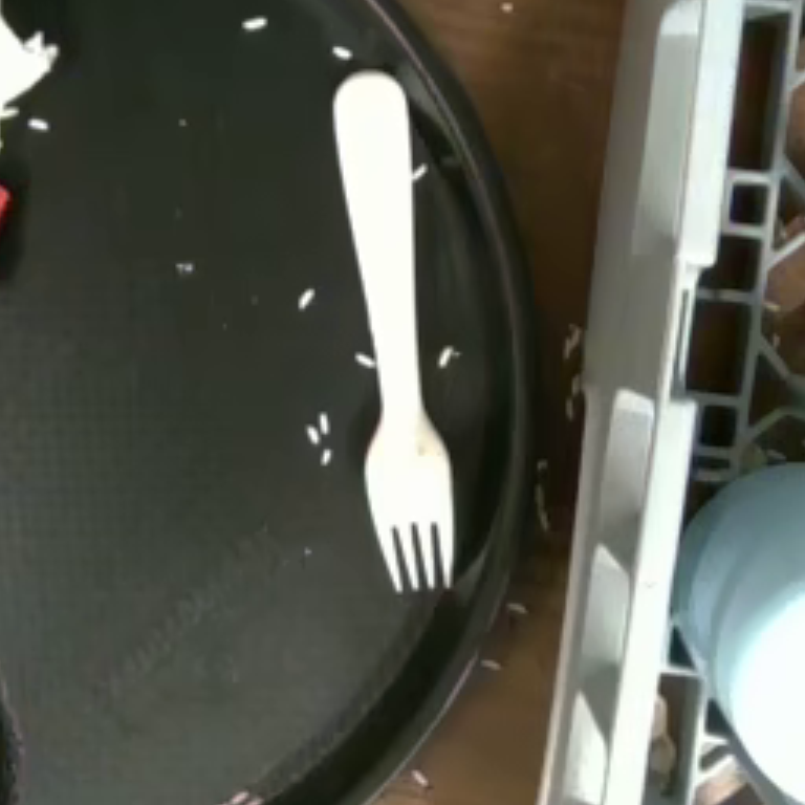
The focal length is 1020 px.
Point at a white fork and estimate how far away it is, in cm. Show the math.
Position in the image: (410, 485)
Edge pixels: (374, 72), (418, 589)
Size in the image = √((418 − 374)² + (589 − 72)²) = 519 px
Physical size ≈ 16.1 cm
Distance from the camera = focal length × physical size / size in the image = 1020 × 16.1 / 519 = 31.6 cm
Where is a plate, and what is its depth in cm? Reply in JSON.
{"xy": [143, 536], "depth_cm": 32.8}
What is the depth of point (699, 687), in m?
0.311
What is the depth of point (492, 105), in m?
0.322
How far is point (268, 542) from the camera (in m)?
0.326
